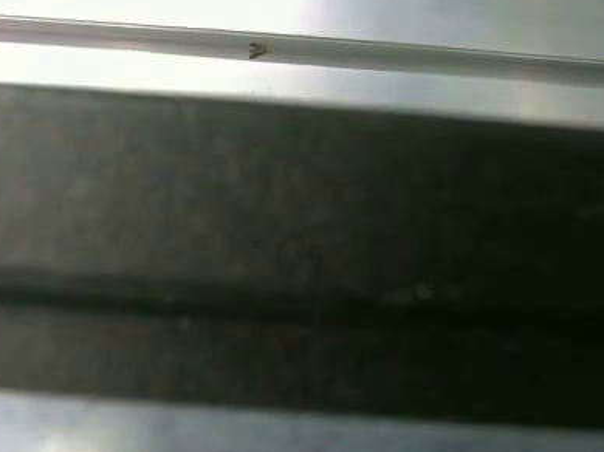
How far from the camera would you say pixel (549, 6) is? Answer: around 20.9 cm
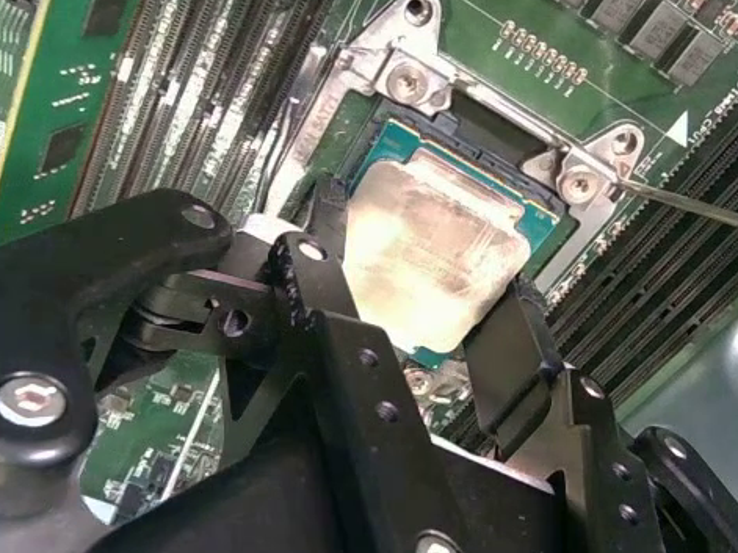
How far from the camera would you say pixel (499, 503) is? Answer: around 8.3 cm
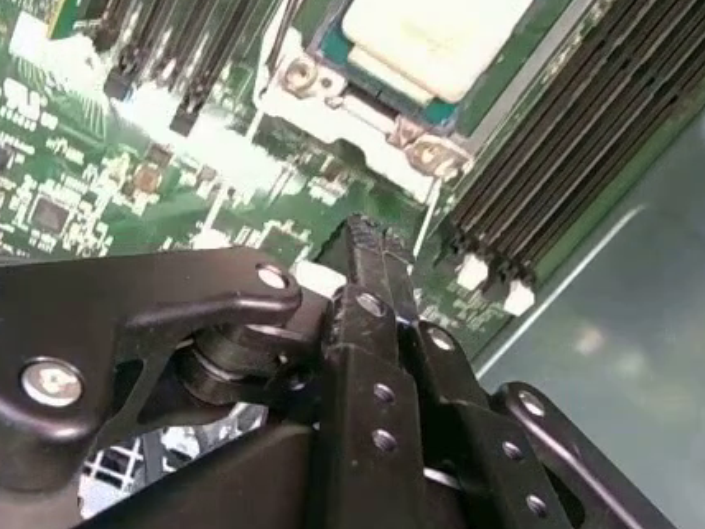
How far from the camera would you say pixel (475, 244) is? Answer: around 22.2 cm
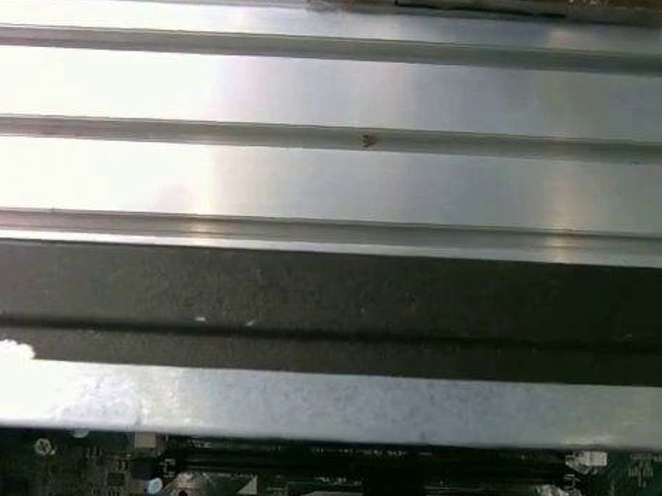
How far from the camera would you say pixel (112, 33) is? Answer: around 24.9 cm
